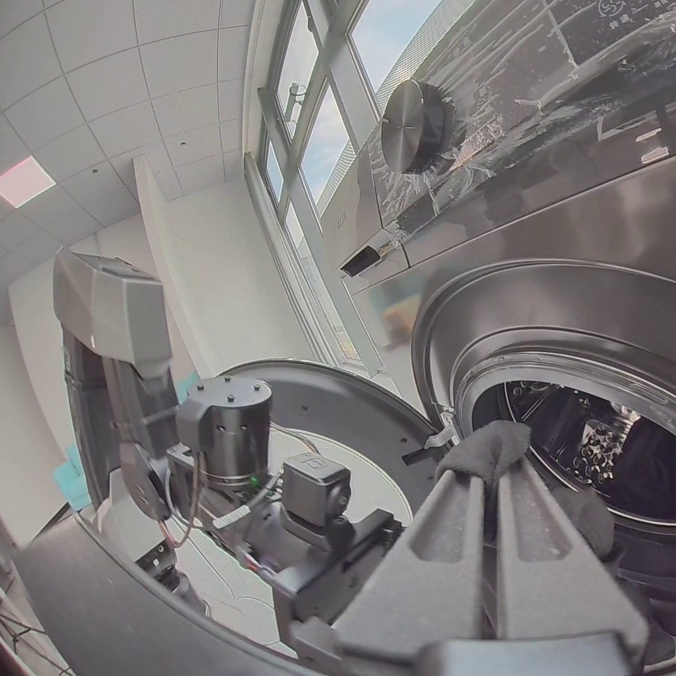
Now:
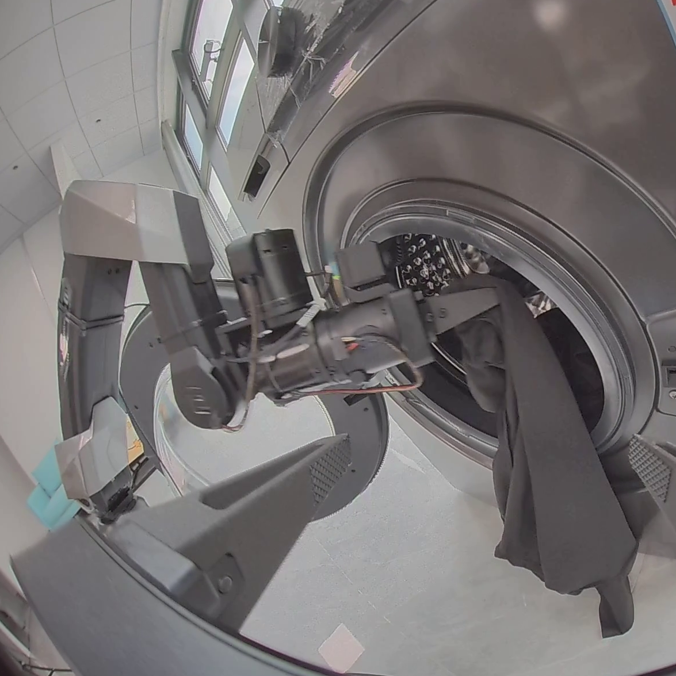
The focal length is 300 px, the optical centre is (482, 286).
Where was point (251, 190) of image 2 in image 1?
[350, 269]
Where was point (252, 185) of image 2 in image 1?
[354, 266]
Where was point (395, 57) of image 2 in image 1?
[607, 202]
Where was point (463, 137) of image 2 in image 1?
out of view
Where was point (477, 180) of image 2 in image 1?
out of view
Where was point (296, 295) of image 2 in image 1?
moved
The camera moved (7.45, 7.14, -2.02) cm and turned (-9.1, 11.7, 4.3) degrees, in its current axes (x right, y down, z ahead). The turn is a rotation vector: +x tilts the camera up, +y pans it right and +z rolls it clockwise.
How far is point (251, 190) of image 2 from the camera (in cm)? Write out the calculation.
In image 1: (350, 269)
Lens distortion: too large to triangulate
Estimated depth ~ 33.3 cm
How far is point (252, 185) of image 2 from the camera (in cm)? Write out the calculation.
In image 1: (354, 266)
Lens distortion: too large to triangulate
Estimated depth ~ 32.0 cm
